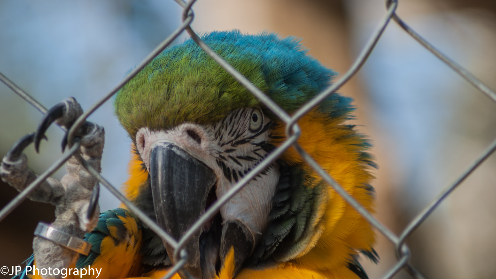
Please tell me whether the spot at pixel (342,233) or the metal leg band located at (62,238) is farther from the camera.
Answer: the spot at pixel (342,233)
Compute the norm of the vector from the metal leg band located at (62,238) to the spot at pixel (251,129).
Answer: 9.1 cm
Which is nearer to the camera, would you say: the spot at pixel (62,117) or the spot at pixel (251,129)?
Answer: the spot at pixel (62,117)
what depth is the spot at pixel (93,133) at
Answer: 18.0 cm
